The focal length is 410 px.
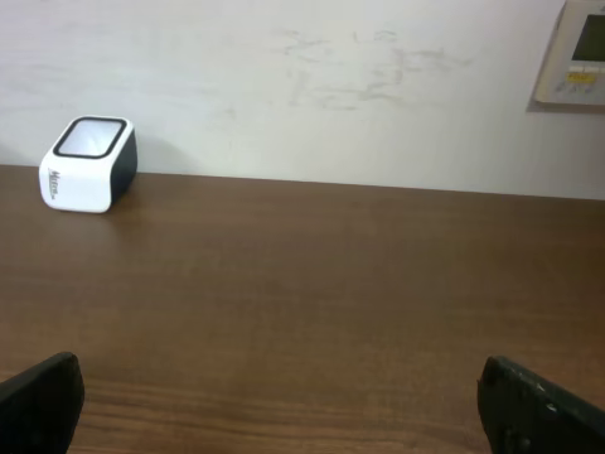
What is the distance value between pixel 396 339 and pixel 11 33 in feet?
2.014

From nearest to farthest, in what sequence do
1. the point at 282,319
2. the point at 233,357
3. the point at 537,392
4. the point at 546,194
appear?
the point at 537,392 < the point at 233,357 < the point at 282,319 < the point at 546,194

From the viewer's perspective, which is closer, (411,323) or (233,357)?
(233,357)

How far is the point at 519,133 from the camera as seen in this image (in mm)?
613

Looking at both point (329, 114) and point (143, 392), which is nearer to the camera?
point (143, 392)

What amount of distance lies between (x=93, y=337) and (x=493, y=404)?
0.318m

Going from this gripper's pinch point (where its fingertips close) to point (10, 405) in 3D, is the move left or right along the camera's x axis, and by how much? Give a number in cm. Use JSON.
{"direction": "left", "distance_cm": 4.5}

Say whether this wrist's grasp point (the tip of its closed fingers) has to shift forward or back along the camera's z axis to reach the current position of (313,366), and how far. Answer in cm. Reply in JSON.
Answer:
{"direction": "forward", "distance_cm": 22.4}

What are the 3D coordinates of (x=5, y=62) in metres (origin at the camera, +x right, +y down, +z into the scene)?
(-0.413, -0.229, 0.540)

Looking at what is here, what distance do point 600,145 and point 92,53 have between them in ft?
2.430

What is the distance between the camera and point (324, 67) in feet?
1.830

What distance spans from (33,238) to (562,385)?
525 millimetres

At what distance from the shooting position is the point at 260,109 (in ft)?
1.915

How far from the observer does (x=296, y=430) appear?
270 mm

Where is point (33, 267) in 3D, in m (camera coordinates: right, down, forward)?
(-0.270, 0.041, 0.393)

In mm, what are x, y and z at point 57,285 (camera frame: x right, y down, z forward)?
(-233, 56, 373)

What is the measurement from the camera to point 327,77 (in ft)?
1.852

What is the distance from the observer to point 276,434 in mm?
266

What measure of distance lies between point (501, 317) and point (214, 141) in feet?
1.432

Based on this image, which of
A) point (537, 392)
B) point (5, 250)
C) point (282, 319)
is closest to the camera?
point (537, 392)

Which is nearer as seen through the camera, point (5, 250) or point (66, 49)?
point (5, 250)

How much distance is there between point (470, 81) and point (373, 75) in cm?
13.4

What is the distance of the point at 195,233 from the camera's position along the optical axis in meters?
0.478

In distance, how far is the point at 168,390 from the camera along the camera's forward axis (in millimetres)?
286

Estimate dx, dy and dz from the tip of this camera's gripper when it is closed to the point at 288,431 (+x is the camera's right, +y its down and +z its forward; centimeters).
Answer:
(-0.4, 10.0, 17.4)

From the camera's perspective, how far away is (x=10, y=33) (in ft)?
1.712

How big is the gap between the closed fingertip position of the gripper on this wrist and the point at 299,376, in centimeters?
22.8
